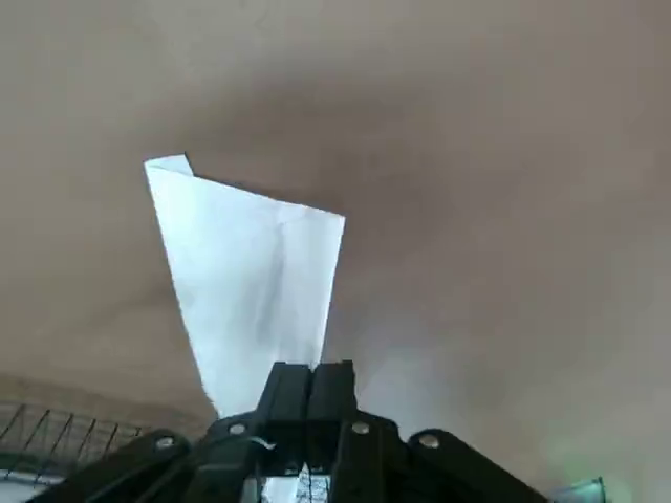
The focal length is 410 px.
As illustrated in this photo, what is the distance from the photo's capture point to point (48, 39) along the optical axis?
0.535ft

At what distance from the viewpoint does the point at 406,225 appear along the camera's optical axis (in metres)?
0.22

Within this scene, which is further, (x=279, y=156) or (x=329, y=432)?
(x=279, y=156)

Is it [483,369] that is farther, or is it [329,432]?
[483,369]

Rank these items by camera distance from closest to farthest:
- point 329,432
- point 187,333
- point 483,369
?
point 329,432
point 187,333
point 483,369

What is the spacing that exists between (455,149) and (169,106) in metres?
0.14

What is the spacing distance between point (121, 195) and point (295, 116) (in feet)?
0.30

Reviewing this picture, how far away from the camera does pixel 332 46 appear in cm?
17.6

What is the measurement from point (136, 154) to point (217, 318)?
0.10m

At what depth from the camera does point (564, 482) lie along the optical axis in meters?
0.36

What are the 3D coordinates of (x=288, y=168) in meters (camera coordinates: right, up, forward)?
(-0.025, 0.043, 0.200)

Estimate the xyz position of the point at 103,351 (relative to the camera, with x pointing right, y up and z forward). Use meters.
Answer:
(-0.140, -0.057, 0.238)

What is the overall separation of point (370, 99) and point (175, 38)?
0.286ft

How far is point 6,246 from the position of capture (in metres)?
0.20

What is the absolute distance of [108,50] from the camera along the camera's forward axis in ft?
0.55

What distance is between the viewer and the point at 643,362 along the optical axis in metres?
0.30

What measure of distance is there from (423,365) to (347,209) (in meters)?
0.13

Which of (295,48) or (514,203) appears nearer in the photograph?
(295,48)

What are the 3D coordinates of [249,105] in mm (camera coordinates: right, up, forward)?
(-41, 68, 184)

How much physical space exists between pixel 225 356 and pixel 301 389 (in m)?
0.14

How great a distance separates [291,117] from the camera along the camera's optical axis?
188mm

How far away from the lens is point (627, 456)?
0.35 m

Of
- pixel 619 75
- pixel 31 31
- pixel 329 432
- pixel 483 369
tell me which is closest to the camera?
pixel 329 432
